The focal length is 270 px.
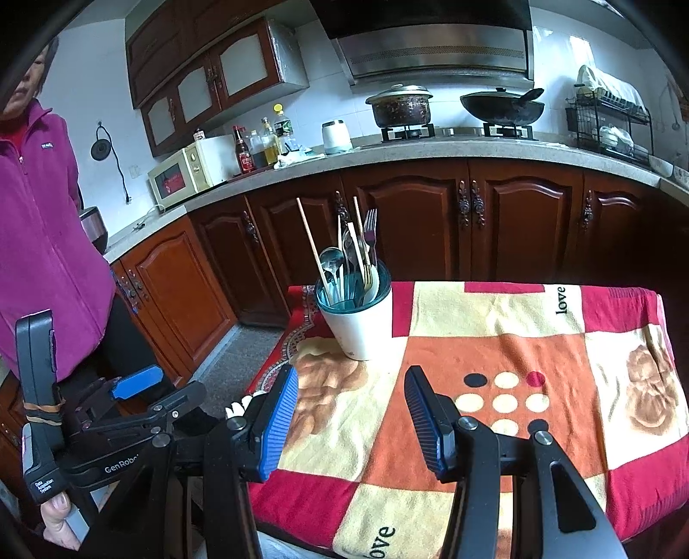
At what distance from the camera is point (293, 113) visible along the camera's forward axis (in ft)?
3.796

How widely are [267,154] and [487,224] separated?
1004mm

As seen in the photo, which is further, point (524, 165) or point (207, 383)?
point (207, 383)

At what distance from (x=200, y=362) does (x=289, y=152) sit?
109.6 cm

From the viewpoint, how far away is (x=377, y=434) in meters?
0.328

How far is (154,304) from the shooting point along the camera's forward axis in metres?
0.943

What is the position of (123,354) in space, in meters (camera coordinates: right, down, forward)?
(-0.567, 0.122, 0.488)

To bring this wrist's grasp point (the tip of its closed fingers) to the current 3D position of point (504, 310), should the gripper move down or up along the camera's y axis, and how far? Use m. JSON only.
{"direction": "up", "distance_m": 0.028}

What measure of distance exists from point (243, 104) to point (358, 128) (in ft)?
2.038

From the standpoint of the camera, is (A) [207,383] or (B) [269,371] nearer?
(B) [269,371]

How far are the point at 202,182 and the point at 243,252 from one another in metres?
0.523

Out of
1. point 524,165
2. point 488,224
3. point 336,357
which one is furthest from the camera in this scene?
point 488,224

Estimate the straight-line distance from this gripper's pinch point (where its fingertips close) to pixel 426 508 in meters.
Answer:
0.238

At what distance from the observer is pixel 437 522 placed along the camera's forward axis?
0.210 metres

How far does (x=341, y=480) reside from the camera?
28.2 cm

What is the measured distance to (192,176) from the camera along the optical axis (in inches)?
44.54

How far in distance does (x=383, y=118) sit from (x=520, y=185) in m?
0.538

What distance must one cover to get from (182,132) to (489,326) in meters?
1.729

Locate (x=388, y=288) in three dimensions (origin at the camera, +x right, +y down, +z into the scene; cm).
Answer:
(6.0, -2.6, 39.0)

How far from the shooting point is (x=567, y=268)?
69.9 cm

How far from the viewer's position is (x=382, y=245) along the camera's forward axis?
0.909m

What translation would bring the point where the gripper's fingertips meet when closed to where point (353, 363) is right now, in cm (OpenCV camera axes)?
(1.0, 6.2, 31.8)

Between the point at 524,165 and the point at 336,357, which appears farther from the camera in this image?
the point at 524,165

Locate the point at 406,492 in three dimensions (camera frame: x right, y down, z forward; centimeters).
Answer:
(7.0, 22.0, 25.2)

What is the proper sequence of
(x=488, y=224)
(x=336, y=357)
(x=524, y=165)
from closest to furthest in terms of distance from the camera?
(x=336, y=357) < (x=524, y=165) < (x=488, y=224)

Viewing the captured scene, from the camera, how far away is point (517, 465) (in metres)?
0.067

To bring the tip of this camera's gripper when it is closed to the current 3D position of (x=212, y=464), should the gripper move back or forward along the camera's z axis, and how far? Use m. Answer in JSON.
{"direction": "back", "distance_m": 0.064}
